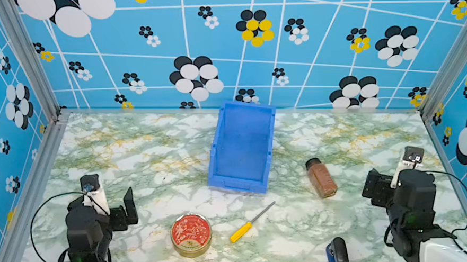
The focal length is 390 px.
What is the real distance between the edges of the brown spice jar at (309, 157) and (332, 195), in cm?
12.0
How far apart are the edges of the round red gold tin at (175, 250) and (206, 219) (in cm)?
10.2
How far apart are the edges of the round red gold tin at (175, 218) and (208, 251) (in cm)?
11.1
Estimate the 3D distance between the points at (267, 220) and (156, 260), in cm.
29.2
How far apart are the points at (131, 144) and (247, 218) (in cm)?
40.5
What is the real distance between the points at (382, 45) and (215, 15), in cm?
47.7
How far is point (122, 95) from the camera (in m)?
1.229
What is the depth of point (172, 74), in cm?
117.1
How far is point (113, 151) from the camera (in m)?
1.131
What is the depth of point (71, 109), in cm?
125.1
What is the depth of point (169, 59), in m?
1.127
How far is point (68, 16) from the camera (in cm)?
101.9
